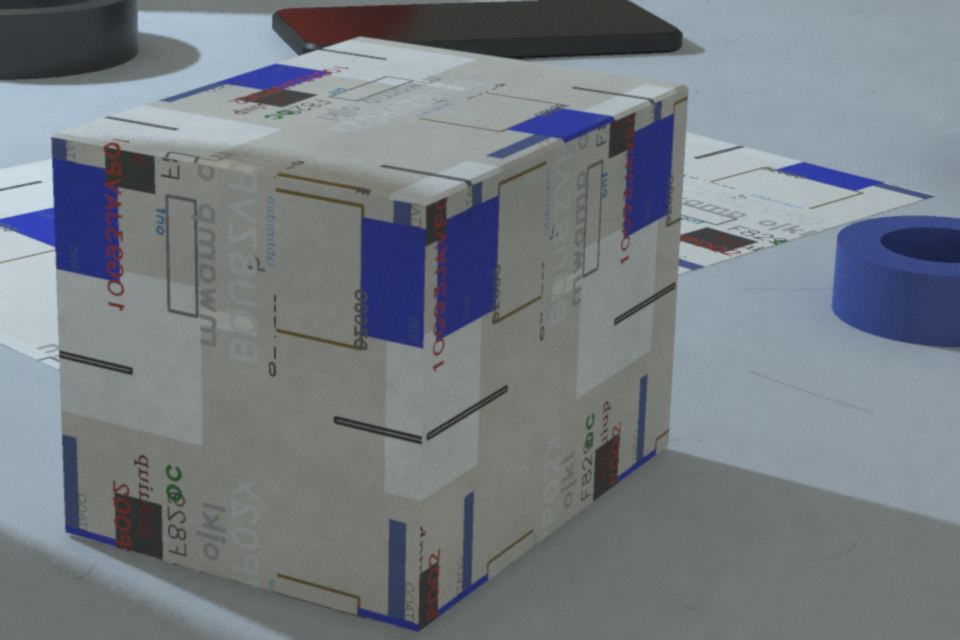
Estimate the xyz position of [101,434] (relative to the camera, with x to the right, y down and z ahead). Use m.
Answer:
(-0.074, 0.022, 0.451)

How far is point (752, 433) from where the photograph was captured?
0.526 m

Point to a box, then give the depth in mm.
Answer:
(366, 317), 411 mm

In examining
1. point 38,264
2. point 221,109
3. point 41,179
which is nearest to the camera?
point 221,109

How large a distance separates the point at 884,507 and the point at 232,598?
14.3 centimetres

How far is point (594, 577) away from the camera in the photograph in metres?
0.451

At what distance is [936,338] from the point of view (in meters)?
0.585

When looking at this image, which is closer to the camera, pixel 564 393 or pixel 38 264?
pixel 564 393

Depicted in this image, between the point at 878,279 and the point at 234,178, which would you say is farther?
the point at 878,279

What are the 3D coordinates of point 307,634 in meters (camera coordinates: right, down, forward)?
(-0.032, 0.058, 0.425)

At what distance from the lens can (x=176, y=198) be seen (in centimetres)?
42.5

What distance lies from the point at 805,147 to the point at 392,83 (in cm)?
31.9

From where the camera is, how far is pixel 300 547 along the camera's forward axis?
1.422ft

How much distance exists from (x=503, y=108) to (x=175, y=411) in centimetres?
9.0

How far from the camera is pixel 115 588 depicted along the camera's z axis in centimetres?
44.1

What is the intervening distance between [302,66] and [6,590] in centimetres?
13.1

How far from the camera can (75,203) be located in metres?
0.438

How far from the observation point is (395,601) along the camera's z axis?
42.6 centimetres
